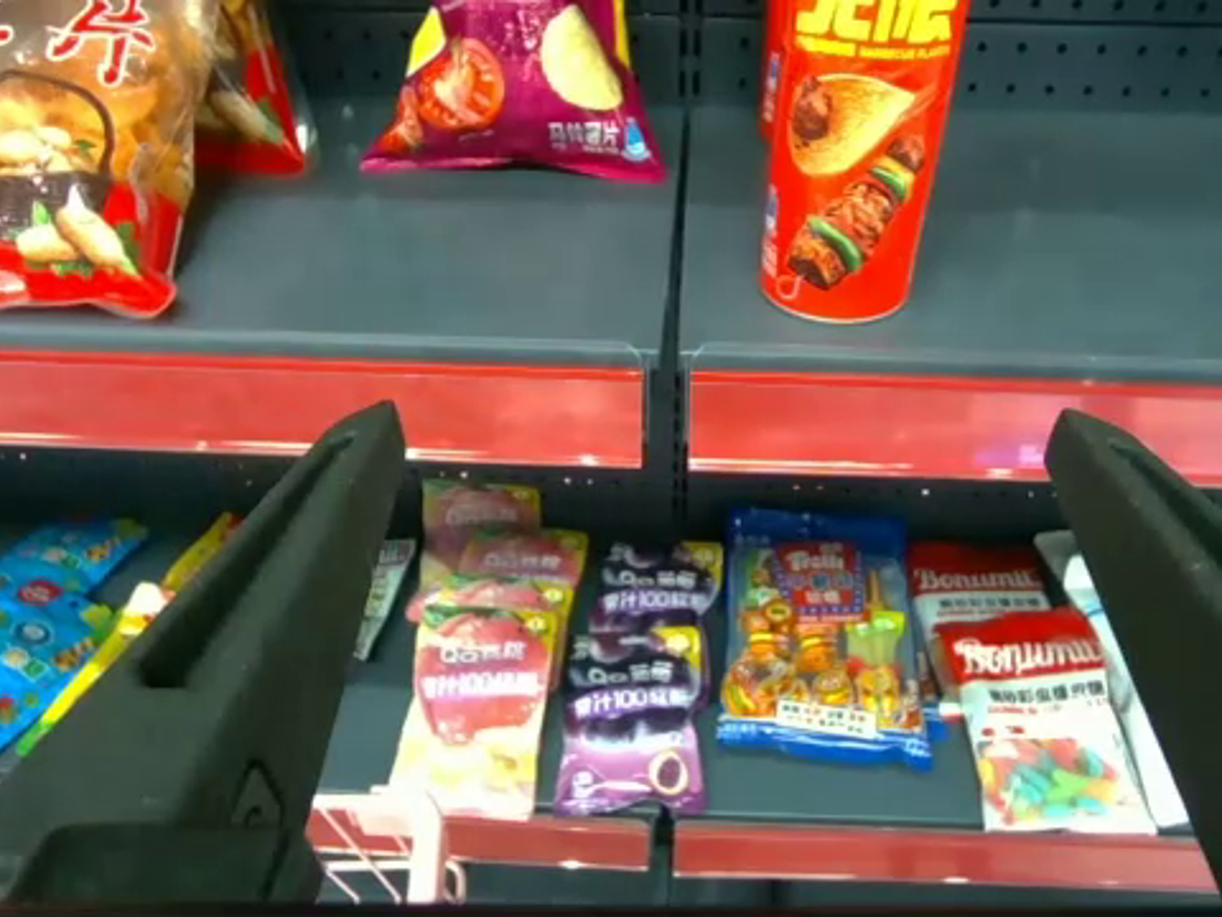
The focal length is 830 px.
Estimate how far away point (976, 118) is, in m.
0.521
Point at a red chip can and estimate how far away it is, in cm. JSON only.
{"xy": [869, 49], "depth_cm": 27.8}
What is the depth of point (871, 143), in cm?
29.6
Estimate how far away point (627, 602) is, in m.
0.724
